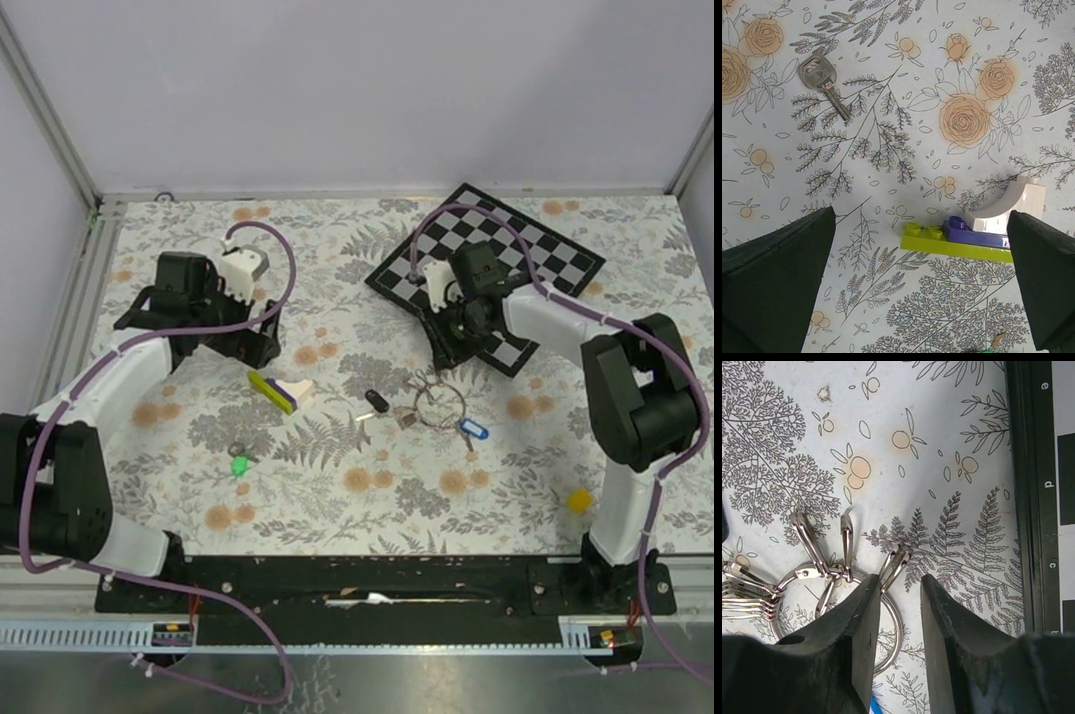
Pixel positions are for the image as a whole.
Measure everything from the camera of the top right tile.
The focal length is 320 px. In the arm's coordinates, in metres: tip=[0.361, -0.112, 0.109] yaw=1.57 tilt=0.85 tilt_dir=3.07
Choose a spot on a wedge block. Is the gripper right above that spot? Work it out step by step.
Wedge block: pixel (995, 220)
Where the gripper would land: (910, 201)
Gap right in the image ≈ 0.057 m
Gap up in the image ≈ -0.011 m
Image right, in the arm's axes = (cos(yaw), sin(yaw)) = (cos(1.57), sin(1.57)) = (0.001, 1.000)
Image up, in the arm's axes = (-sin(yaw), cos(yaw)) = (-1.000, 0.001)
Move = gap right × image right + gap up × image up = 0.057 × (0.001, 1.000) + (-0.011) × (-1.000, 0.001) = (0.011, 0.057) m
Goal = tip + move = (0.361, -0.112) + (0.011, 0.057) = (0.372, -0.055) m
Distance to move = √(0.011² + 0.057²) = 0.058 m
Lined up (within 0.02 m)? 0.058 ≥ 0.02, so no
